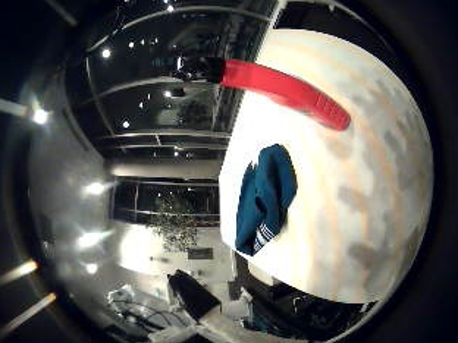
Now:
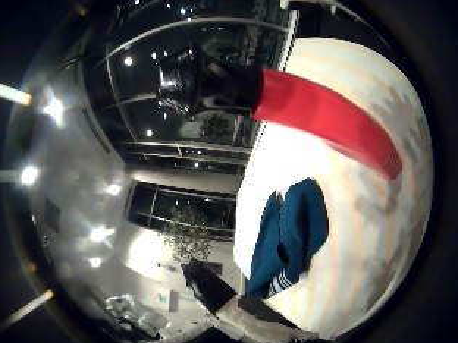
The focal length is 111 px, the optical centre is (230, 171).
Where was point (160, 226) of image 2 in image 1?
[147, 219]
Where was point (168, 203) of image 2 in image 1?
[151, 195]
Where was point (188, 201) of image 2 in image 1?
[171, 191]
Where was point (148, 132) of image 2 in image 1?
[125, 124]
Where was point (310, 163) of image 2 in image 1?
[278, 132]
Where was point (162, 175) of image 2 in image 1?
[142, 167]
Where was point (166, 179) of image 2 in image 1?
[147, 171]
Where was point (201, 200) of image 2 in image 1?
[184, 188]
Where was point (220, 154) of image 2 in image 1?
[200, 140]
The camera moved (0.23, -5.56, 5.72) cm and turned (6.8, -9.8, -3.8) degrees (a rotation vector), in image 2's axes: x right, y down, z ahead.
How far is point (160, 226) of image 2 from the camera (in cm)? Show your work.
Match in image 1: (147, 219)
Lens distortion: too large to triangulate
Depth by eye ≈ 317.6 cm
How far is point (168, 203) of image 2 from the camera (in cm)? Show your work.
Match in image 1: (151, 195)
Lens distortion: too large to triangulate
Depth by eye ≈ 358.8 cm
